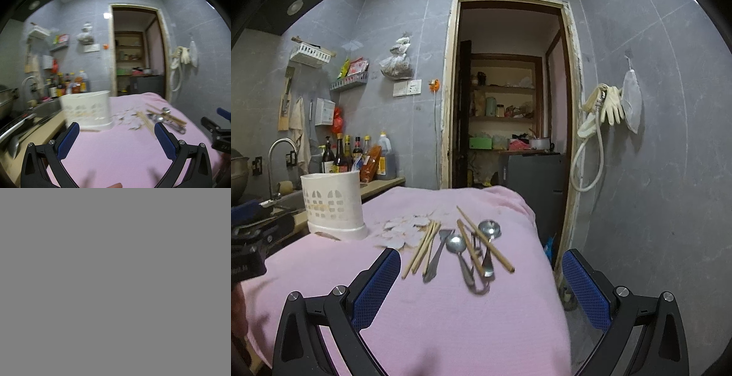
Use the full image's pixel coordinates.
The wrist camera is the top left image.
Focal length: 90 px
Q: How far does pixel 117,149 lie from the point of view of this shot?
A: 7.9in.
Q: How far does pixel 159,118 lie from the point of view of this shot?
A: 12.2in.
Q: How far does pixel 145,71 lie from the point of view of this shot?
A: 63.4in.
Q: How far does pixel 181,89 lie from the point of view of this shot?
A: 34.2in.
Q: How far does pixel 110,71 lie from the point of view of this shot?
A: 37.0in.
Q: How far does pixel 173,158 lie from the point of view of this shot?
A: 2.1in.
